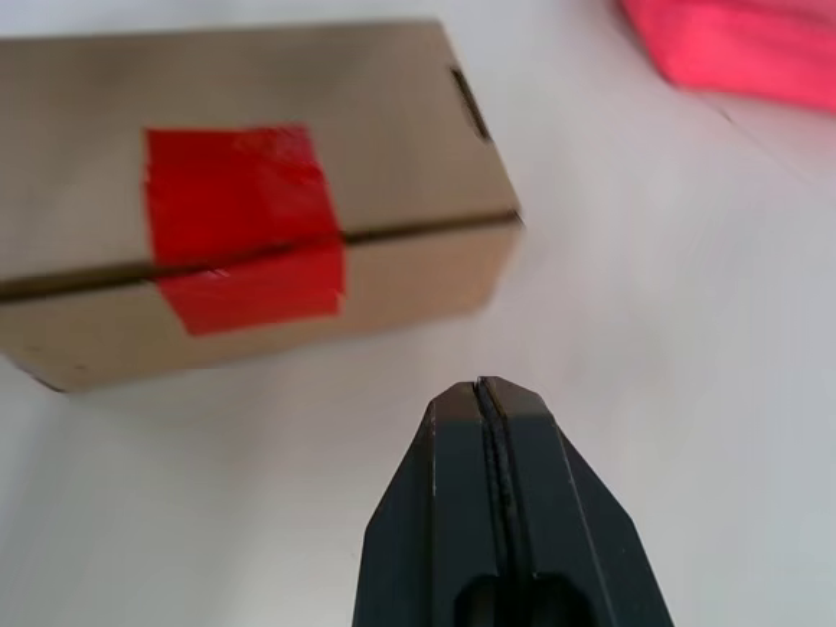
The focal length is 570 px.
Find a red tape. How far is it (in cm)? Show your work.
Position in the image: (238, 273)
Edge pixels: (152, 235), (334, 212)
Size in pixels = √((334 - 152)² + (235 - 212)²) = 183 px
Actual size ≈ 4.4 cm
Depth = focal length × actual size / size in pixels = 570 × 4.4 / 183 = 13.7 cm
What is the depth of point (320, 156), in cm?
15.7
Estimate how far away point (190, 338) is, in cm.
16.1
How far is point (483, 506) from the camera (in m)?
0.06
